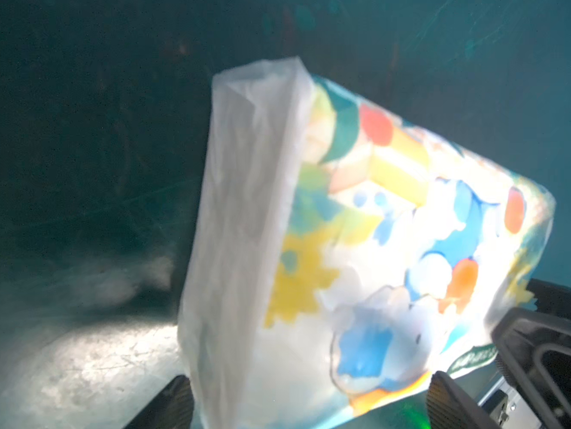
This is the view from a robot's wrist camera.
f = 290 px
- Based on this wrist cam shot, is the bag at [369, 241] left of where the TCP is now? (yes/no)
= no
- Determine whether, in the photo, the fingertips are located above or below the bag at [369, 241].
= below
